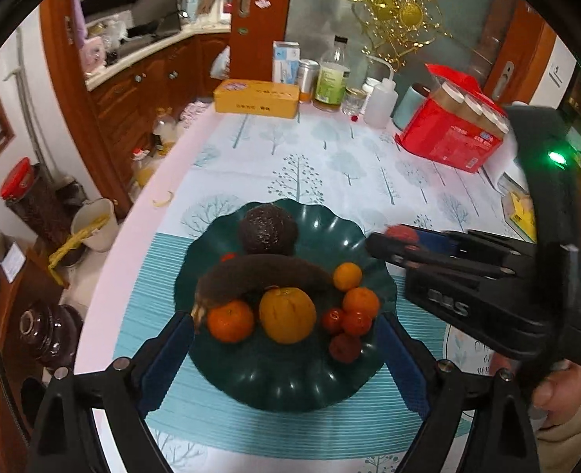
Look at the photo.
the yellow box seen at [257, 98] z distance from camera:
44 cm
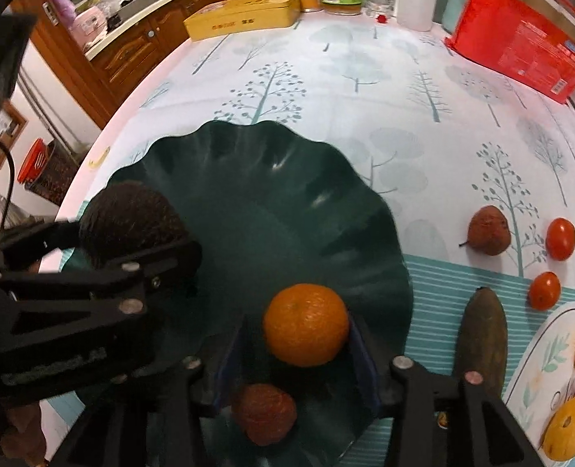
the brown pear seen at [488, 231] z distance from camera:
11 cm
